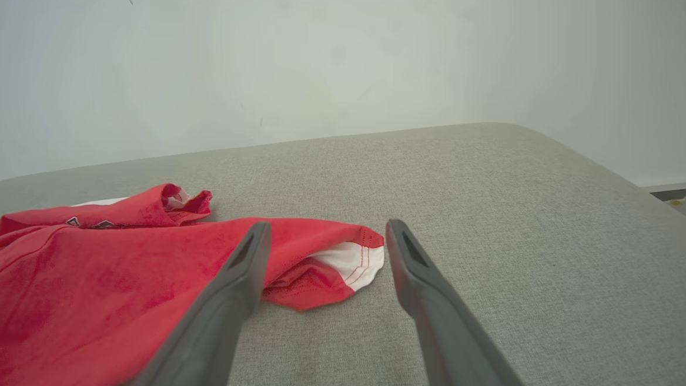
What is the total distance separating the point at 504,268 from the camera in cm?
21.0

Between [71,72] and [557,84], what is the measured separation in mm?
1017

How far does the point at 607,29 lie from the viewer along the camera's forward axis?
1.904ft

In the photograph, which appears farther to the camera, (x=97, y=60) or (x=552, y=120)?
(x=552, y=120)

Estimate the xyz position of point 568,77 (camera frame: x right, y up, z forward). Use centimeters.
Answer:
(47.8, 24.4, 62.3)

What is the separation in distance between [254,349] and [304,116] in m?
0.540

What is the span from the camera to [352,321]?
18.6 centimetres

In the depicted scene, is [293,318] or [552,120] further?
[552,120]

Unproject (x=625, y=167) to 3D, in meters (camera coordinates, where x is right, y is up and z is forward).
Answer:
(0.714, 0.065, 0.718)

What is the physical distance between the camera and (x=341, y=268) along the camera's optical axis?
8.14 inches

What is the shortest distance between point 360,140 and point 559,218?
27.4 cm

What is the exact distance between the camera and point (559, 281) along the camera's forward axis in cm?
19.7

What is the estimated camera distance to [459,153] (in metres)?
0.378

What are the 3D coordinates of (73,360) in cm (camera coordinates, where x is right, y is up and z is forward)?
(-16.7, -10.3, 15.8)

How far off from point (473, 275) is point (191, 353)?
199 millimetres

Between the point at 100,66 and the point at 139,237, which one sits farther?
the point at 100,66

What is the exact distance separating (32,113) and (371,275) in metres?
0.852

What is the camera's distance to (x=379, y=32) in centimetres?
57.9

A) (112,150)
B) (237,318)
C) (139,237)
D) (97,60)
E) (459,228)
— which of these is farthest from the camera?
(112,150)

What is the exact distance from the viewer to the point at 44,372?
0.152m

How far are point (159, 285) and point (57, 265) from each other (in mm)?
76

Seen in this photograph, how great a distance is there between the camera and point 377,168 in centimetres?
34.9

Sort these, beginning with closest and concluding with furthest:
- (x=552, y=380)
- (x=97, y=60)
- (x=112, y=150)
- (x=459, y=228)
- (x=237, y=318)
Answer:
(x=237, y=318)
(x=552, y=380)
(x=459, y=228)
(x=97, y=60)
(x=112, y=150)
